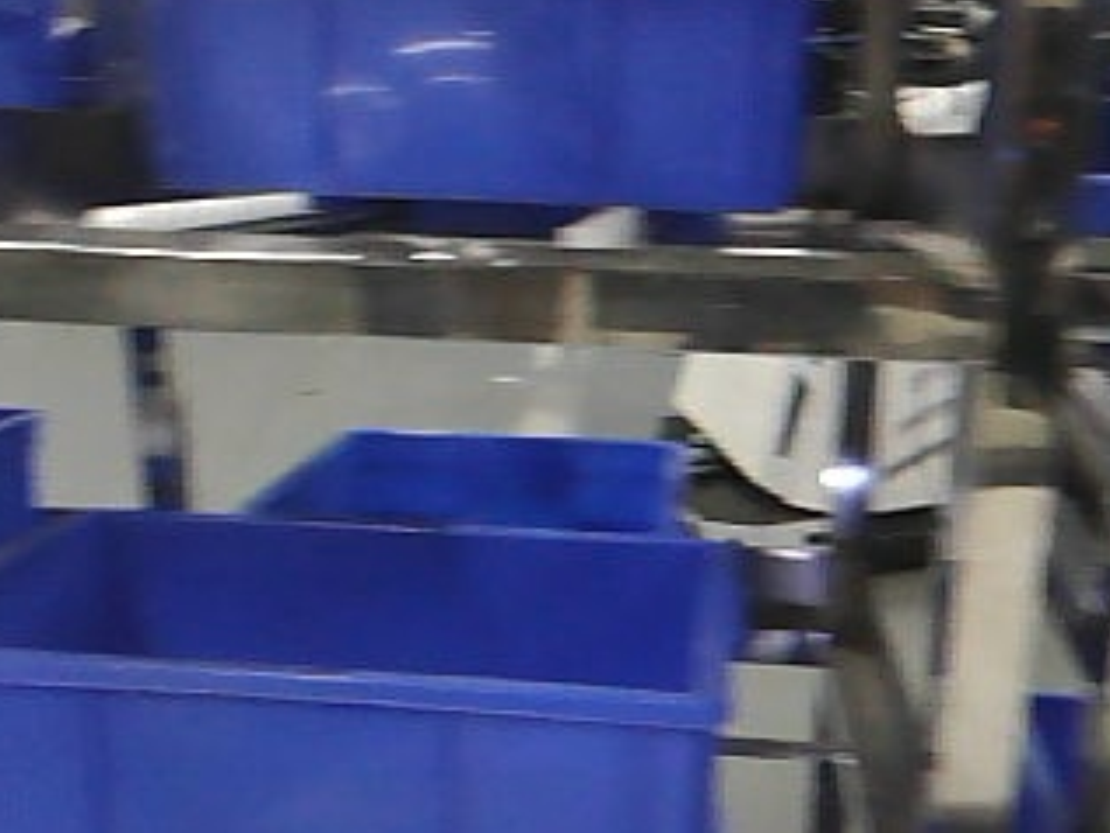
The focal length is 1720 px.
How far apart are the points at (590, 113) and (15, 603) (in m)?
0.508
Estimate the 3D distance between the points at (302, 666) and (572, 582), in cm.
20.5
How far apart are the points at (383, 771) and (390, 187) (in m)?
0.467
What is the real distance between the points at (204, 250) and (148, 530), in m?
0.456
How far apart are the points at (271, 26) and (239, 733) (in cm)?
52.8
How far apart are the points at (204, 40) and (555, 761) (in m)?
0.586
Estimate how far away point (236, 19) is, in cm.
116.9
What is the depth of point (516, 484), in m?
1.632
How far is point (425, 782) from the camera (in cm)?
89.8
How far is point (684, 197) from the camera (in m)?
1.164
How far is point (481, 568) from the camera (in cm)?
119.9
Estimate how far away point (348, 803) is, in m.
0.901
